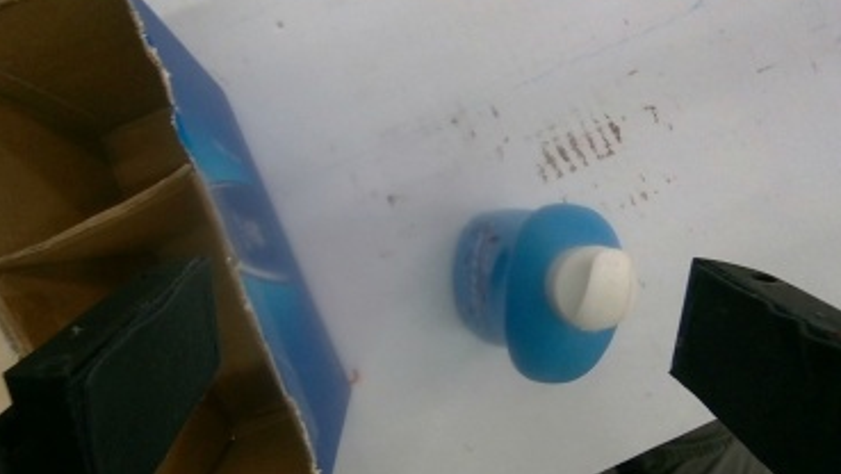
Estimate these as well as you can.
Input: Tell me the distance from the camera to the blue bottle.
Output: ~202 millimeters
Input: Does the white cap have a width larger than 50 millimeters?
Output: no
